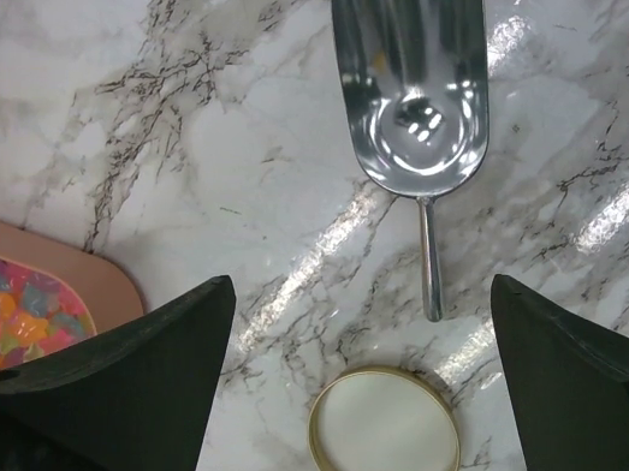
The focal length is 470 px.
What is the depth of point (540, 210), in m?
0.228
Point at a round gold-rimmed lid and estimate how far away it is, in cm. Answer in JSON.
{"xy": [384, 436], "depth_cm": 26.6}
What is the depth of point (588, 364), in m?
0.079
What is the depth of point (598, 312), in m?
0.230
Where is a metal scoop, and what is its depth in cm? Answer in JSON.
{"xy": [410, 69], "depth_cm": 22.0}
